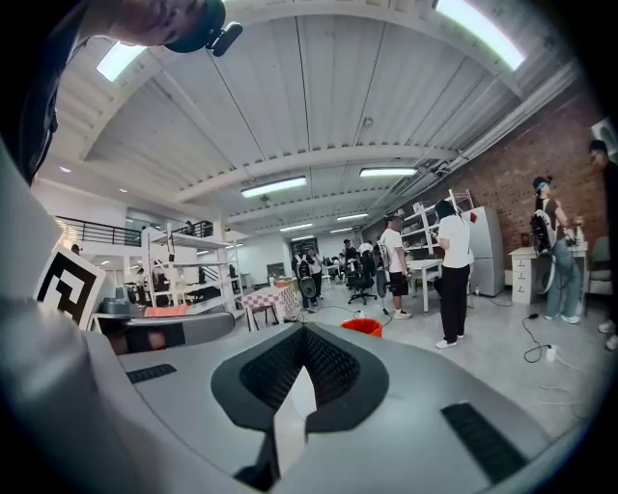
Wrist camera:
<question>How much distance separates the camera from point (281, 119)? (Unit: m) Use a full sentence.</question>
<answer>In camera coordinates, point (281, 119) has a depth of 1.35 m.</answer>
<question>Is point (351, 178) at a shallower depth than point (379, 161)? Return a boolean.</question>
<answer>false</answer>
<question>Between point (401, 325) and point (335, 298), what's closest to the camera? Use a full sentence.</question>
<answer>Out of point (401, 325) and point (335, 298), closest to the camera is point (401, 325).</answer>
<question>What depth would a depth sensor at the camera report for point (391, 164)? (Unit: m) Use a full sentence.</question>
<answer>From the viewpoint of this photo, point (391, 164) is 2.52 m away.</answer>
